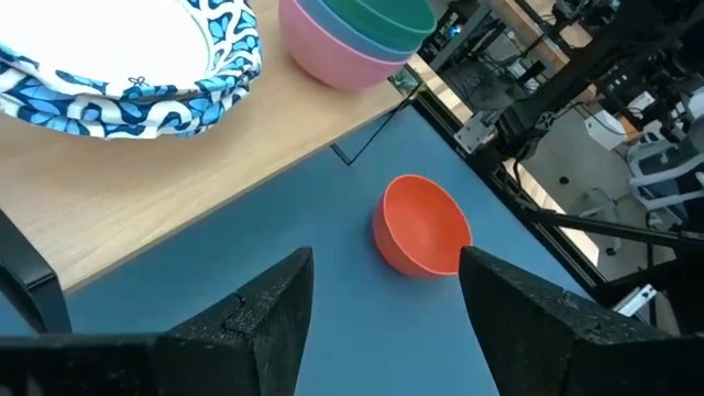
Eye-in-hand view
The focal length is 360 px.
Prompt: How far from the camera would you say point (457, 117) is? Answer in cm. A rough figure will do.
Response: 86 cm.

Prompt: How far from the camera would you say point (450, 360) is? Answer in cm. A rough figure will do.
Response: 50 cm.

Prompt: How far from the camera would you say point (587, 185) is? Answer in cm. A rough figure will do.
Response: 309 cm.

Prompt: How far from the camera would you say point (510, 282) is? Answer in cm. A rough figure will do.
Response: 8 cm.

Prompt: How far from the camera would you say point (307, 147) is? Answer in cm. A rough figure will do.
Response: 34 cm.

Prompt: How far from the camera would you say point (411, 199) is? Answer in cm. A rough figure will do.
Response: 55 cm.

